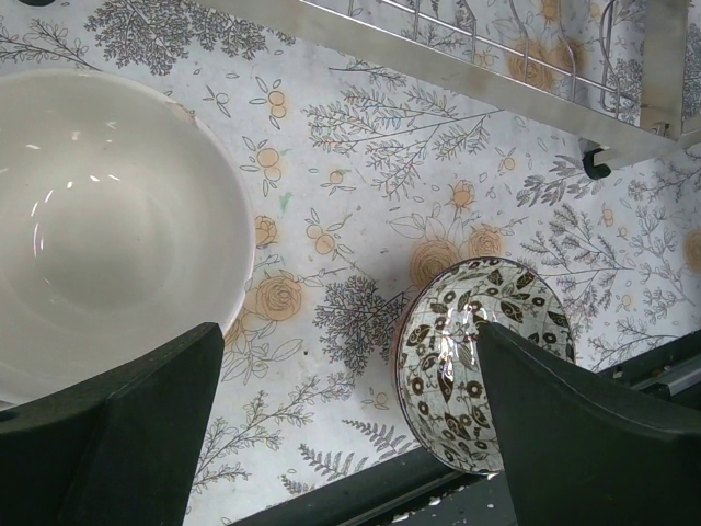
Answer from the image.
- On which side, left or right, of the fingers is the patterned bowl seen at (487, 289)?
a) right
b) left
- a)
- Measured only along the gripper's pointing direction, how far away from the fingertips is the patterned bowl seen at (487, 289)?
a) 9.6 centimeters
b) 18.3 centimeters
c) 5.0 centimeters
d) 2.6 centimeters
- a)
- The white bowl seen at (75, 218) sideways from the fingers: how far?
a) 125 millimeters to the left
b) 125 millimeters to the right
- a)
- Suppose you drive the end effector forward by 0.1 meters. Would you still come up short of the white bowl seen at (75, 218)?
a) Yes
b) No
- b)
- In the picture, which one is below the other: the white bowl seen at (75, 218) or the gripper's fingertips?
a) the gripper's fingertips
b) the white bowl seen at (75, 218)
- a)
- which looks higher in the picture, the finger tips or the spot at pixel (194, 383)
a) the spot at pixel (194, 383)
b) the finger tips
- b)
